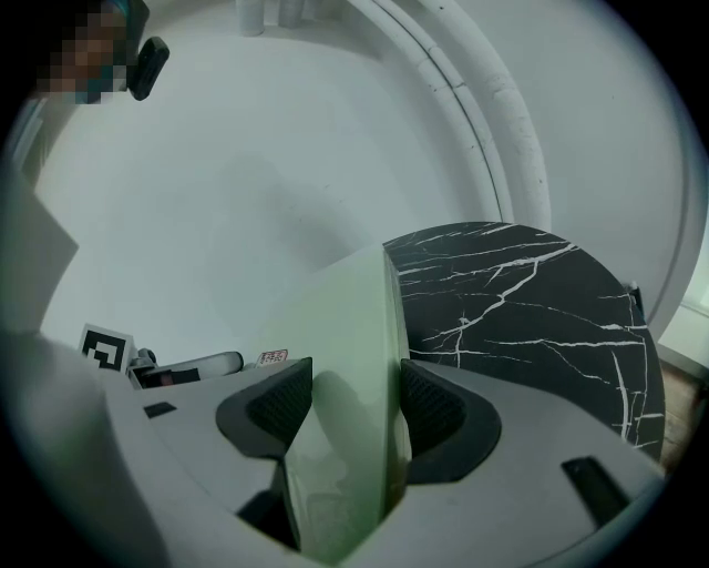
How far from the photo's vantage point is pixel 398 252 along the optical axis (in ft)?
1.496

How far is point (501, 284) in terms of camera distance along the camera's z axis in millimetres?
181

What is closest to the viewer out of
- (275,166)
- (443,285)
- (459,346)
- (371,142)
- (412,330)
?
(459,346)

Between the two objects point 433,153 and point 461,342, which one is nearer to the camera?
point 461,342

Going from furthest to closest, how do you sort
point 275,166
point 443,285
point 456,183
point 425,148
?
point 456,183, point 425,148, point 275,166, point 443,285

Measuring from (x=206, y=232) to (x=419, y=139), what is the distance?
3.209 feet

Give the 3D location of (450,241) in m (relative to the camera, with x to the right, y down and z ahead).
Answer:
(0.218, -0.092, 0.349)

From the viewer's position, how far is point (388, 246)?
0.542 metres

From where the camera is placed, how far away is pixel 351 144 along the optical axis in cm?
54.9

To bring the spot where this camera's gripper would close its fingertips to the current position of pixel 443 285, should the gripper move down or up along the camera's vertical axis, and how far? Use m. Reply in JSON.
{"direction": "up", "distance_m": 0.046}

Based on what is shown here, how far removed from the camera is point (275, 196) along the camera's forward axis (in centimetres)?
52.1

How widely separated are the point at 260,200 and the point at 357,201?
0.355 meters

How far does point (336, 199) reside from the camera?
58.8 cm

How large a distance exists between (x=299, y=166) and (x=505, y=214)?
0.753 meters

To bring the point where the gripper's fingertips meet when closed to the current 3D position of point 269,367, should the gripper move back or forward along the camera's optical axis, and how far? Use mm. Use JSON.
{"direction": "back", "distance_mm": 31}

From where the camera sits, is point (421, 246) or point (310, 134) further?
point (310, 134)

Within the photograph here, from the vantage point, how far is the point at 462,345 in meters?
0.155

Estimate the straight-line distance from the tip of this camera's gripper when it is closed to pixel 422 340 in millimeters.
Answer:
125

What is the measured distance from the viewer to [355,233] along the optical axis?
25.28 inches

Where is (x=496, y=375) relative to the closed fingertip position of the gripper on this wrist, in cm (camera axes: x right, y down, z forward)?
(13.3, 3.1, 0.4)

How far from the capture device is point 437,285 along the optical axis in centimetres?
25.6

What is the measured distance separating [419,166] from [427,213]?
0.221 metres

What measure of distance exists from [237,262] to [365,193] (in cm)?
54.6

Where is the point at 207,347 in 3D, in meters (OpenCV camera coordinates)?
(-0.626, 0.282, 0.547)

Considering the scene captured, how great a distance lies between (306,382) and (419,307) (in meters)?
0.197

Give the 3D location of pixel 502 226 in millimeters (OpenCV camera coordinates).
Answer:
(307, -114, 274)

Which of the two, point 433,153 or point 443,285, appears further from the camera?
point 433,153
